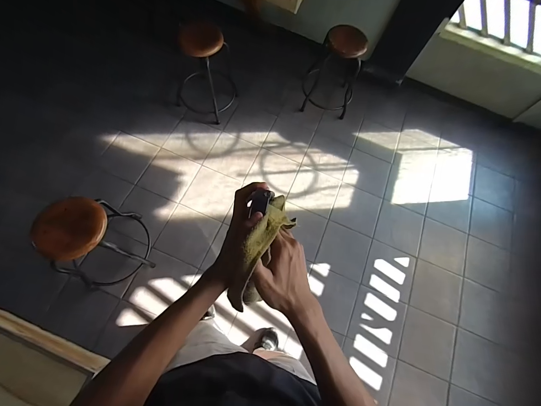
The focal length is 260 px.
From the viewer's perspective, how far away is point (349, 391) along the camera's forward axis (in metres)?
0.339

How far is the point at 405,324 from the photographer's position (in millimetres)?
1415

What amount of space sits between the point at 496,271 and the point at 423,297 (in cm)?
53.5

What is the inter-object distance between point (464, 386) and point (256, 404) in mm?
1585

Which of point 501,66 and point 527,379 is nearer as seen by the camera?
point 527,379

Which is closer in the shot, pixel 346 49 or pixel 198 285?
pixel 198 285

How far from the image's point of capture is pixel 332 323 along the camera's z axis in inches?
55.35

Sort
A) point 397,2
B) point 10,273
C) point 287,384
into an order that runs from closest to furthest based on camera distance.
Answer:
point 287,384
point 10,273
point 397,2

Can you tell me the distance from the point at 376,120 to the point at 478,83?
2.247 feet

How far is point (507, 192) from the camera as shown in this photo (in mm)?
1742

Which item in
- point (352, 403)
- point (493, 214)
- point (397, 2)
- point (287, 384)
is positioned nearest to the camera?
point (352, 403)

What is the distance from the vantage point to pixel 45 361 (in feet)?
1.892

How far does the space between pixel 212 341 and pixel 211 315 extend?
70.3 centimetres

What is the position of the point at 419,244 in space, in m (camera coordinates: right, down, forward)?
(0.903, 0.250, 1.576)

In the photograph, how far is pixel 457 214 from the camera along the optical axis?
164.4 centimetres

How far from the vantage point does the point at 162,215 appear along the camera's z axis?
58.32 inches

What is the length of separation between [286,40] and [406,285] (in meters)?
1.711

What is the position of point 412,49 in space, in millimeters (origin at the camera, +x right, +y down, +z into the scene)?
(918, -995, 1686)

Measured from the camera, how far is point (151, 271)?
1.353 m

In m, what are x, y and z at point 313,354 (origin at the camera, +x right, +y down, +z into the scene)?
(0.058, 0.205, 0.353)

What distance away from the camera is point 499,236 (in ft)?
5.488

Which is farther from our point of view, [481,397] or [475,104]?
[475,104]

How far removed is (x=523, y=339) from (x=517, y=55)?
1.631 metres
